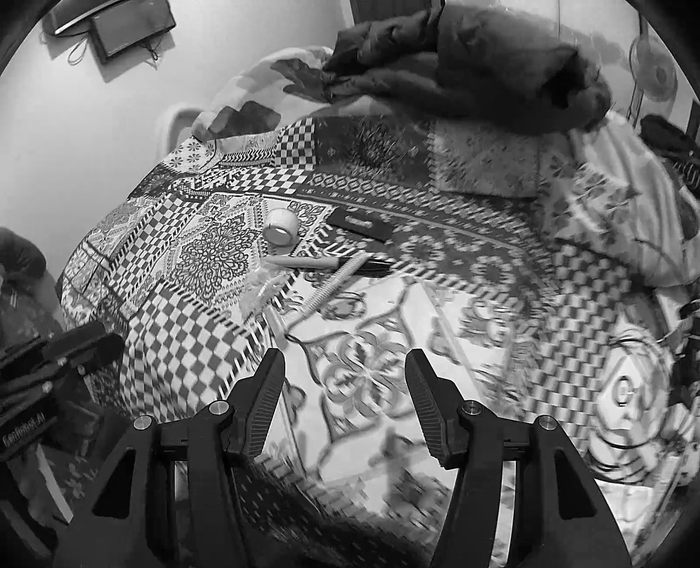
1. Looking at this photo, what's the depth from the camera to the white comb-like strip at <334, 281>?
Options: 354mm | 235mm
235mm
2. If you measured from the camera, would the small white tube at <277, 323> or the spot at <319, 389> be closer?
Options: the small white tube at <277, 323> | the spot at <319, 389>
the spot at <319, 389>
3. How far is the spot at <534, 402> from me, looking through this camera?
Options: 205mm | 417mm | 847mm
205mm
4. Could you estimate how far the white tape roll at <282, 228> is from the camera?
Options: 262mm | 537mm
262mm
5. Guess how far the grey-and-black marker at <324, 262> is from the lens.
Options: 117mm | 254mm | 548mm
254mm
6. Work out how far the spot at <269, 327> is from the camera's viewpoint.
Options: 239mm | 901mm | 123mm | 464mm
239mm
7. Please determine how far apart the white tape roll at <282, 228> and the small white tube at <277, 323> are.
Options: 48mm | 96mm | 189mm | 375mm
96mm
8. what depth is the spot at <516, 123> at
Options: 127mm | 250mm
250mm
